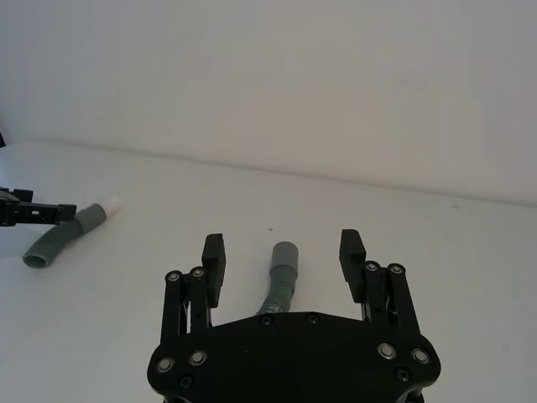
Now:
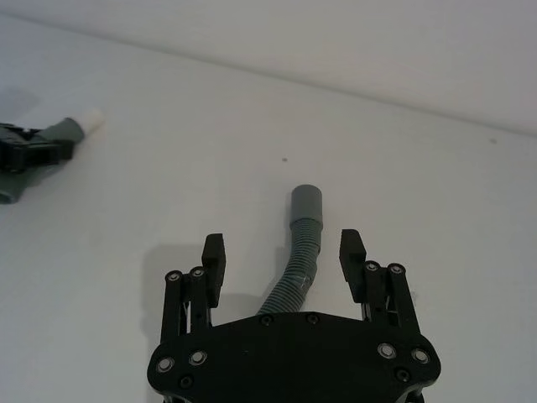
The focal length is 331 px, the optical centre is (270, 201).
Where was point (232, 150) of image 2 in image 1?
[224, 224]
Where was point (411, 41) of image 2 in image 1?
[362, 134]
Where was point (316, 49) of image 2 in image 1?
[292, 147]
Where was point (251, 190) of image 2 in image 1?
[239, 252]
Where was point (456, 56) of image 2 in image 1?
[398, 142]
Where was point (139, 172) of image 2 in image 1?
[148, 242]
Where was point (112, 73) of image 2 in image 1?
[132, 175]
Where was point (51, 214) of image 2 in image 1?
[73, 275]
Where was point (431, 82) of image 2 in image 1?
[385, 164]
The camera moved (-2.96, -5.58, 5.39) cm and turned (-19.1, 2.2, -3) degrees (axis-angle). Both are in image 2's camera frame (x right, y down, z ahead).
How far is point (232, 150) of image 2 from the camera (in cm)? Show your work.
Same point in image 1: (224, 224)
Lens distortion: small
Corrected for the turn = (224, 224) rotated by (19.1, -2.2, 3) degrees = (211, 108)
Parallax in y = 108 - 150 = -42 px
Pixels from centre = 108 - 201 = -93 px
Depth = (focal length * move down - pixels from centre * move ahead) / parallax = (331 * (-5.58) - (-93) * 5.39) / (-42) = (-1846.98 - (-501.27)) / (-42) = -1345.71 / (-42) = 32.0 cm
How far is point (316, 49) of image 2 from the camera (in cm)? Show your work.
Same point in image 1: (292, 147)
Lens distortion: small
Corrected for the turn = (292, 147) rotated by (19.1, -2.2, 3) degrees = (287, 24)
Parallax in x = 287 - 316 = -29 px
Pixels from centre = 287 - 270 = 17 px
Depth = (focal length * move right - pixels from centre * move ahead) / parallax = (331 * (-2.96) - 17 * 5.39) / (-29) = (-979.76 - 91.63) / (-29) = -1071.39 / (-29) = 36.9 cm
